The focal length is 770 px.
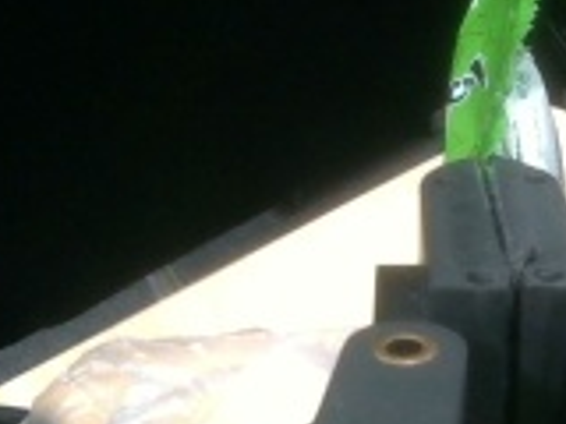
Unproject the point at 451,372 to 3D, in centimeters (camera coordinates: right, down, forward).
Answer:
(1.5, 1.4, 6.7)

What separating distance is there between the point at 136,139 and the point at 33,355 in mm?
467

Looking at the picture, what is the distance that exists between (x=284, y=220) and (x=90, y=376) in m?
1.262

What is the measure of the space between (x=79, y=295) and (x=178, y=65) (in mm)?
461

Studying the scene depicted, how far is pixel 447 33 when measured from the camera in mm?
1514

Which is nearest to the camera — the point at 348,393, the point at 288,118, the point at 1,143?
the point at 348,393

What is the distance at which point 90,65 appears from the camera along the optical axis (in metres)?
1.268

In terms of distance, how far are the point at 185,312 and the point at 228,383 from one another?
272 mm

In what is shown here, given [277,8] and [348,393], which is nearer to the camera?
[348,393]

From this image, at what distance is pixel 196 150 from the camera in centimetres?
142.5

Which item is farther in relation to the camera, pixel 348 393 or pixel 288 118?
pixel 288 118

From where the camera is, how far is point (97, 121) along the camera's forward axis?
4.329ft

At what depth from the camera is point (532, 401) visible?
0.265ft

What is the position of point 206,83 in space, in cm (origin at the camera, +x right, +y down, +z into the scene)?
(-12.7, -22.6, 136.7)

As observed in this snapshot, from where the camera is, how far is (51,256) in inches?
55.44

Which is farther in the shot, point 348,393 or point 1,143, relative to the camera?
point 1,143

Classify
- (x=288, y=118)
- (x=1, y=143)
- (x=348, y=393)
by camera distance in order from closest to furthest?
(x=348, y=393), (x=1, y=143), (x=288, y=118)

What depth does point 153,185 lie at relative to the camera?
4.671 ft

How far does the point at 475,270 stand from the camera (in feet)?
0.269

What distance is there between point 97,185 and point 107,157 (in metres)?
0.055

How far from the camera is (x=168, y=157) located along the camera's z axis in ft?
4.610

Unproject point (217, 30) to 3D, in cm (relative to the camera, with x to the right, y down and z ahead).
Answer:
(-10.7, -31.0, 132.7)

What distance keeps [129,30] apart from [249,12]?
204mm
